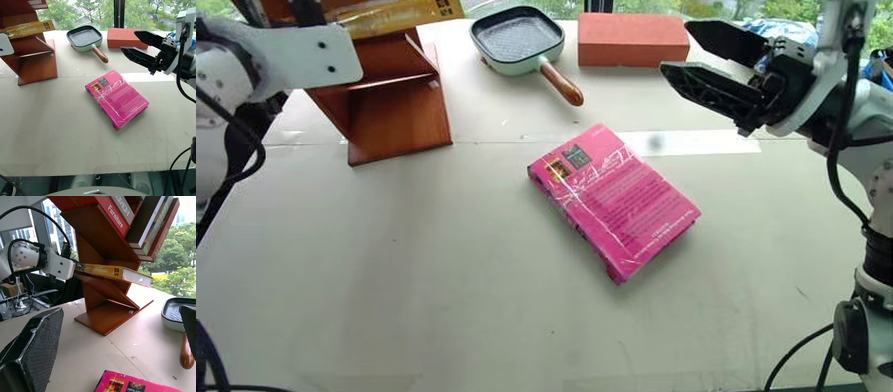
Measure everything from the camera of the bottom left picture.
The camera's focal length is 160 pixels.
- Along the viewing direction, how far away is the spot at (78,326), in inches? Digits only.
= 20.8
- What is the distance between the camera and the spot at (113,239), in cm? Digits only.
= 42.7
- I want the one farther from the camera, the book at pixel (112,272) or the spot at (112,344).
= spot at (112,344)
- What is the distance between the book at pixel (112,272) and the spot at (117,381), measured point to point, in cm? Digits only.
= 21.6
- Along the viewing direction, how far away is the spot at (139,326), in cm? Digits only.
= 48.9
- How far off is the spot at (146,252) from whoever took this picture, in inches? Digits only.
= 17.9
